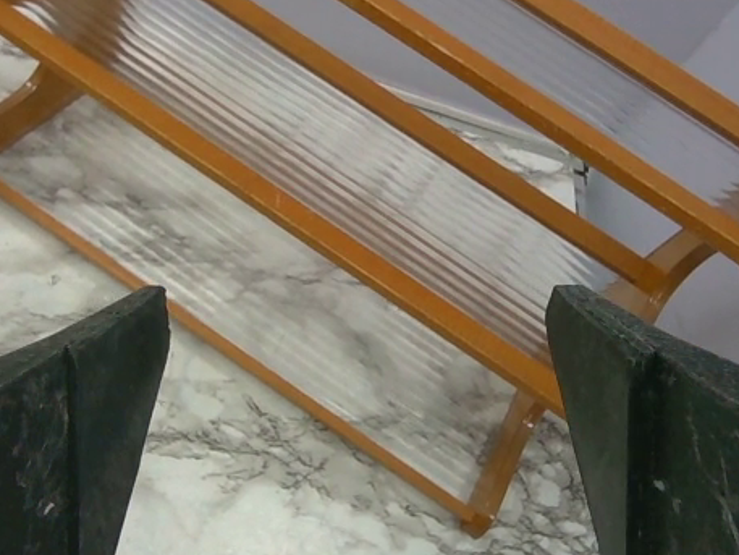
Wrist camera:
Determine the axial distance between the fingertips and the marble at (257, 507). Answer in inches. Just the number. 1.8
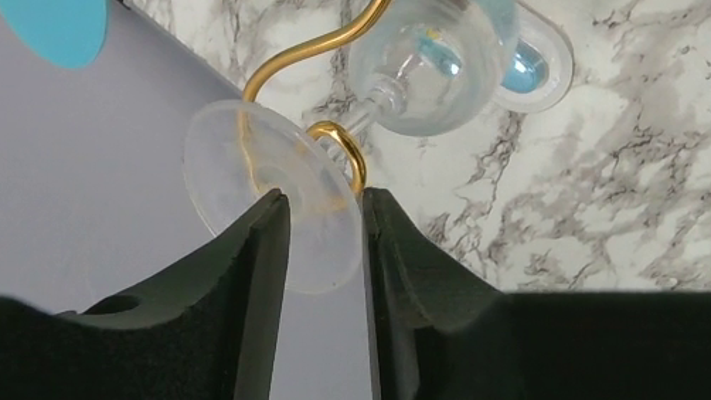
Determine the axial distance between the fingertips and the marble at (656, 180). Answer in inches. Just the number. 5.0
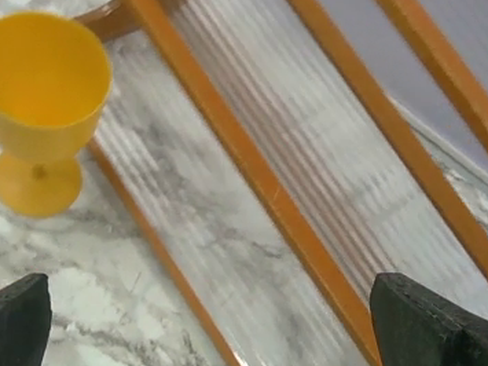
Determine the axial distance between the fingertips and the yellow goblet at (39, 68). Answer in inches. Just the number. 9.2
